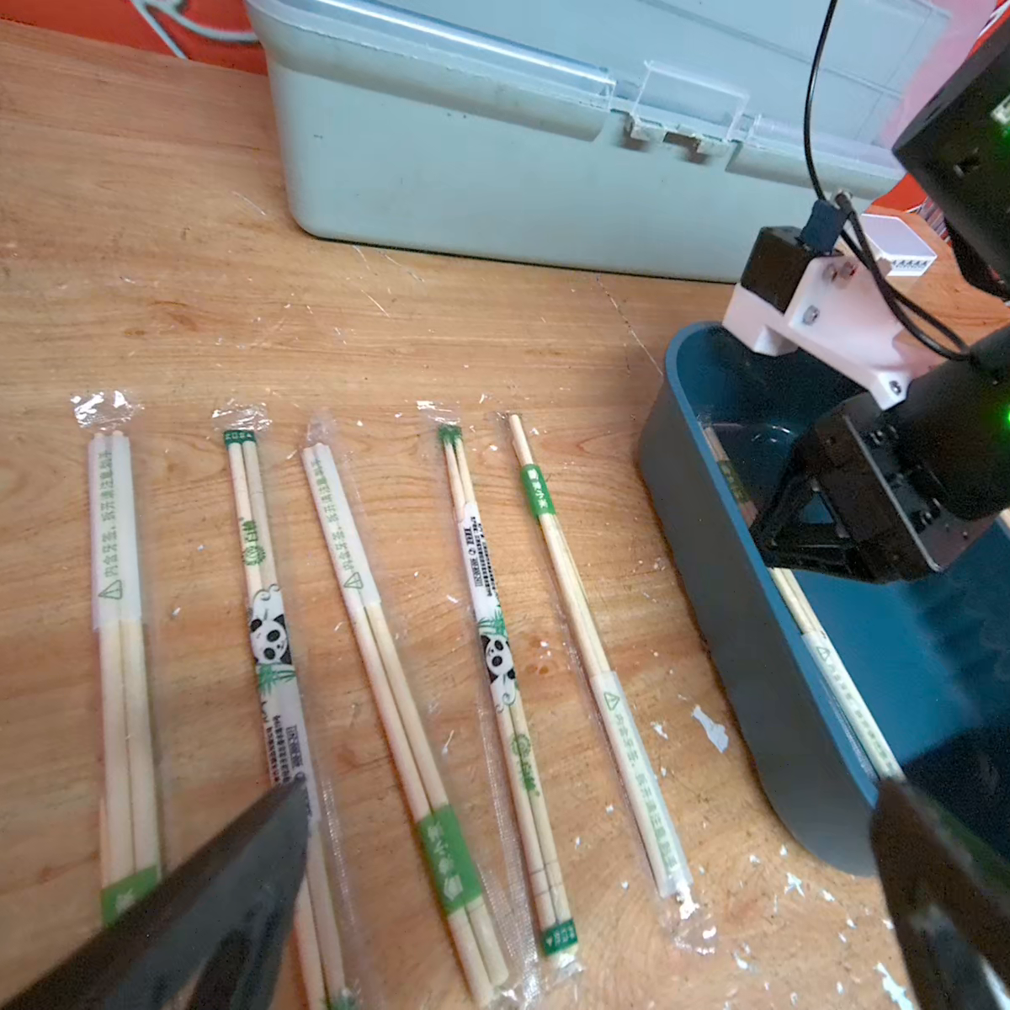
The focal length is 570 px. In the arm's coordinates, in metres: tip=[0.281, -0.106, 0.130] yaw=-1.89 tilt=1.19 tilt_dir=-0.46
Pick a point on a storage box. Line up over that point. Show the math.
Storage box: pixel (792, 725)
Spot straight below the gripper: (469, 894)
Gap right in the image ≈ 0.101 m
Gap up in the image ≈ 0.045 m
Image right, in the arm's axes = (cos(yaw), sin(yaw)) = (cos(-1.89), sin(-1.89)) = (-0.314, -0.949)
Image up, in the arm's axes = (-sin(yaw), cos(yaw)) = (0.949, -0.314)
Move = gap right × image right + gap up × image up = 0.101 × (-0.314, -0.949) + 0.045 × (0.949, -0.314) = (0.011, -0.110) m
New position = tip + move = (0.281, -0.106) + (0.011, -0.110) = (0.292, -0.216) m
Length of the move = √(0.011² + (-0.110)²) = 0.111 m
Lined up to begin with (within 0.02 m)? 0.111 ≥ 0.02, so no
